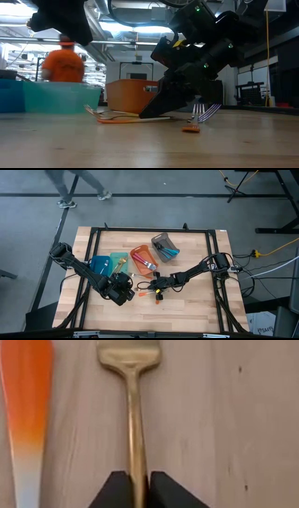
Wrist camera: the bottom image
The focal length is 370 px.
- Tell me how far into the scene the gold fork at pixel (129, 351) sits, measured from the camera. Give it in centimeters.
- ~13.6 cm
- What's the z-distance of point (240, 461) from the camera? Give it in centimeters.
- ~12.2 cm
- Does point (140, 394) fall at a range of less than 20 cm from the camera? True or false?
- True
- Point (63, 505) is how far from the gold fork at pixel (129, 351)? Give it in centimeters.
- ~6.1 cm
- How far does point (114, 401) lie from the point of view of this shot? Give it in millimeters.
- ~128 mm
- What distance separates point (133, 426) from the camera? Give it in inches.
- ~4.7 in
